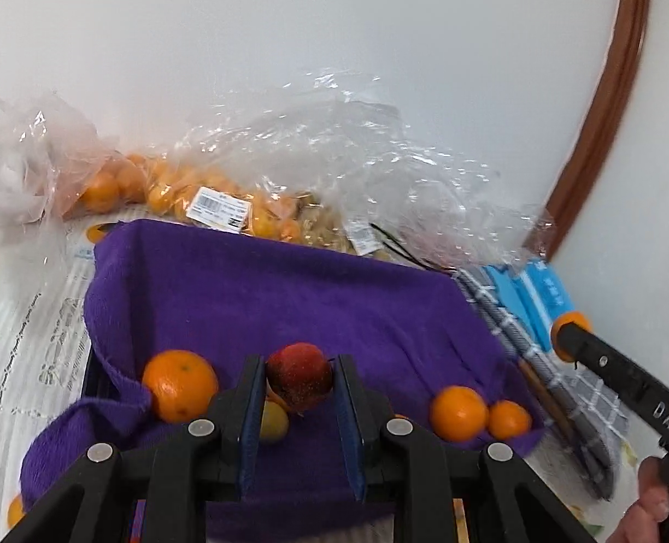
Estimate the real-world distance between the red fruit at (x=300, y=376) and the purple towel at (x=304, y=304). A rough figure will do.
0.18 meters
If you measured straight from the spot at pixel (x=208, y=218) to the spot at pixel (x=177, y=356) with a ruler, what would you get? A rough figure will do.
0.18 meters
Which is at a greater distance from the camera, the red fruit at (x=300, y=376) or the purple towel at (x=304, y=304)?
the purple towel
How far is the spot at pixel (x=208, y=218) from me, looking through this camera? A rough figure will do.
0.30 meters
